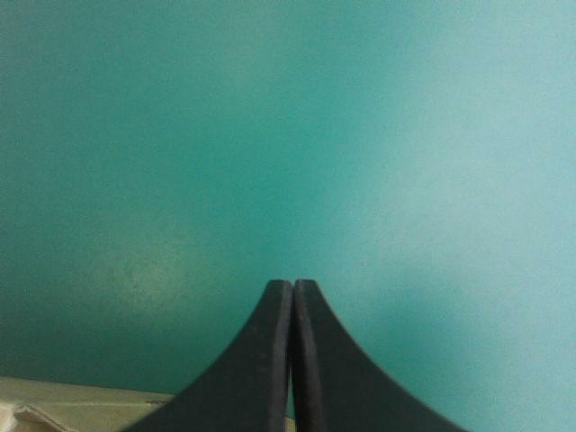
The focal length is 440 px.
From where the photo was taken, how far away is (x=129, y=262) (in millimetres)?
321

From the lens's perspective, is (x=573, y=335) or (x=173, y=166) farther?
(x=173, y=166)

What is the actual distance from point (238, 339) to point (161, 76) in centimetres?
30.4

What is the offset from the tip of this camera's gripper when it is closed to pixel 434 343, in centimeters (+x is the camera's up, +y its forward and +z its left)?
(-5.2, 13.1, -8.2)

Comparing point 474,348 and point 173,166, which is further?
point 173,166

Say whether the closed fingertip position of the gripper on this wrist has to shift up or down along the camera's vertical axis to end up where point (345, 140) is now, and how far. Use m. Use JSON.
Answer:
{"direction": "up", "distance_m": 0.068}

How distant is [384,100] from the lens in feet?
0.968

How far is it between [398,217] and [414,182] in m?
0.024

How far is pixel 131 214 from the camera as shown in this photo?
1.084ft

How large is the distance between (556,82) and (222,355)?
262mm

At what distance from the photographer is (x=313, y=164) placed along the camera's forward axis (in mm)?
300

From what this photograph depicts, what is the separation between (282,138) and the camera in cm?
31.1

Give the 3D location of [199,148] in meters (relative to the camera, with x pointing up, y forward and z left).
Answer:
(0.034, 0.328, 0.065)

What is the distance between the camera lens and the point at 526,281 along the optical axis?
9.62 inches

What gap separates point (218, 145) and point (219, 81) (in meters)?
0.051

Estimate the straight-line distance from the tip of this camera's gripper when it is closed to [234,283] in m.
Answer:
0.180

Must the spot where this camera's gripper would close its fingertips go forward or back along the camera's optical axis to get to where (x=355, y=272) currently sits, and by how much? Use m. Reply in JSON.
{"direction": "forward", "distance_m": 0.154}

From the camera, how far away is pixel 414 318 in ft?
0.851

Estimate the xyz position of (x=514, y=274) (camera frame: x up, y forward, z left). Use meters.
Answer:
(-0.044, 0.247, -0.125)

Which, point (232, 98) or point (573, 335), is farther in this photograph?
point (232, 98)

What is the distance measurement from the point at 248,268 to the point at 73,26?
26.6cm

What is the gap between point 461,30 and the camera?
288 mm

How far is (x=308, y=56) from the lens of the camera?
319 millimetres

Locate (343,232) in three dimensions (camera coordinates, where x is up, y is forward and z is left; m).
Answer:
(-0.024, 0.284, -0.036)

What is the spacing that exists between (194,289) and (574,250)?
228 millimetres
